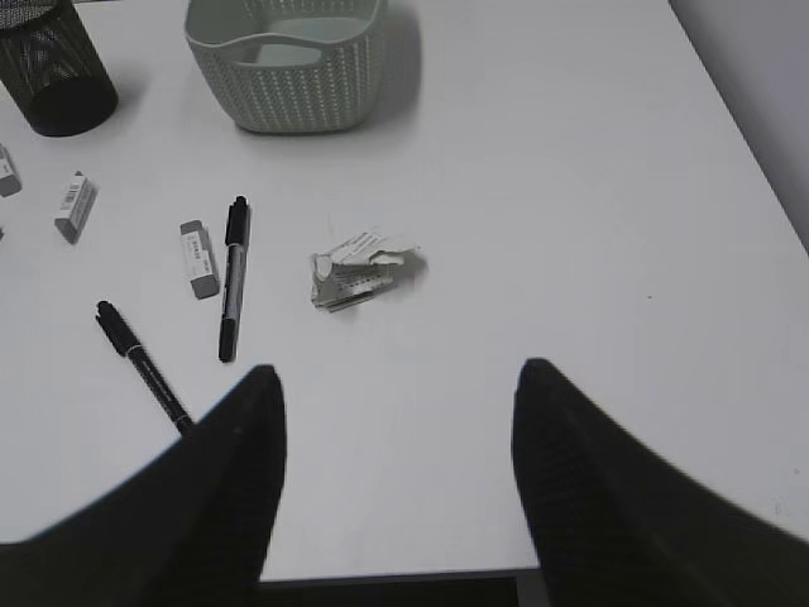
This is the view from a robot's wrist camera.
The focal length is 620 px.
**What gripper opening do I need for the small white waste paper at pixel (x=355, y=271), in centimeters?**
4.1 centimeters

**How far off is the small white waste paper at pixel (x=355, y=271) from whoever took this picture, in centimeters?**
40.9 centimeters

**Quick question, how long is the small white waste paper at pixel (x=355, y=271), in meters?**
0.072 meters

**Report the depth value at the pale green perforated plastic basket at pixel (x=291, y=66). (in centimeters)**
44.9 centimeters

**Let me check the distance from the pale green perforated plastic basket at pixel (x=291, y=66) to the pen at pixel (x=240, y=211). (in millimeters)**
111 millimeters

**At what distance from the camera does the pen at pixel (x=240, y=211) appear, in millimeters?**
456 millimeters

